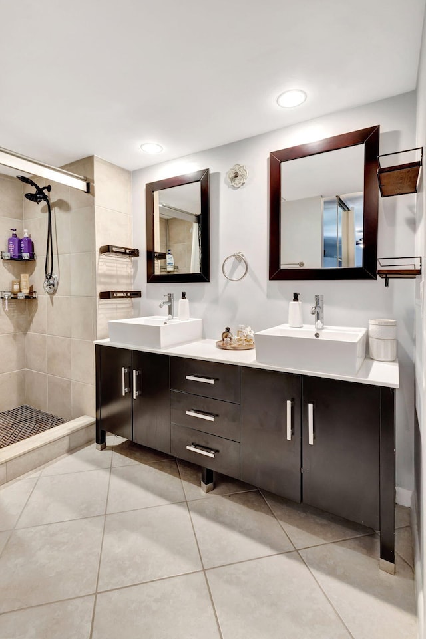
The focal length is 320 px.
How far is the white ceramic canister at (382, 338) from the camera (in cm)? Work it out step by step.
Opposite edges: (382, 318), (382, 361)
Real span ≈ 23.6 cm
Span in the image = 361 - 318 = 43 px
Distance from the camera = focal length · real span / span in the image = 320 · 23.6 / 43 = 175.6 cm
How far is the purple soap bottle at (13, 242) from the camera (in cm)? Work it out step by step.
Opposite edges: (14, 228), (14, 259)
Real span ≈ 28.5 cm
Span in the image = 259 - 228 = 31 px
Distance from the camera = focal length · real span / span in the image = 320 · 28.5 / 31 = 294.2 cm
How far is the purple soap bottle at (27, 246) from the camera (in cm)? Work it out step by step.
Opposite edges: (26, 229), (28, 260)
Real span ≈ 28.5 cm
Span in the image = √((28 - 26)² + (260 - 229)²) = 31 px
Distance from the camera = focal length · real span / span in the image = 320 · 28.5 / 31 = 294.2 cm
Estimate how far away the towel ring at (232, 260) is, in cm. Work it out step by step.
Opposite edges: (235, 252), (235, 282)
Real span ≈ 21.4 cm
Span in the image = 282 - 252 = 30 px
Distance from the camera = focal length · real span / span in the image = 320 · 21.4 / 30 = 228.3 cm
